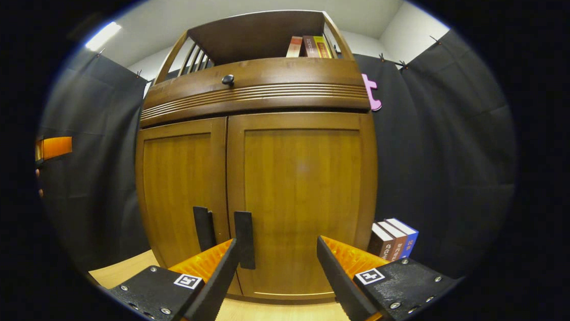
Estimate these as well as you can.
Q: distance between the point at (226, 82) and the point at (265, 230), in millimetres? I'd say 350 millimetres.
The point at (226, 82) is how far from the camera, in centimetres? Somewhere near 28.8 centimetres.
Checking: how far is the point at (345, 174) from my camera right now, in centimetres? It's about 28.2 centimetres away.
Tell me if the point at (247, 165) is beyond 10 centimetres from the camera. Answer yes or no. Yes
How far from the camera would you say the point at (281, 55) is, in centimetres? It's 68.4 centimetres away.
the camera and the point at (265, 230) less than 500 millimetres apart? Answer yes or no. Yes
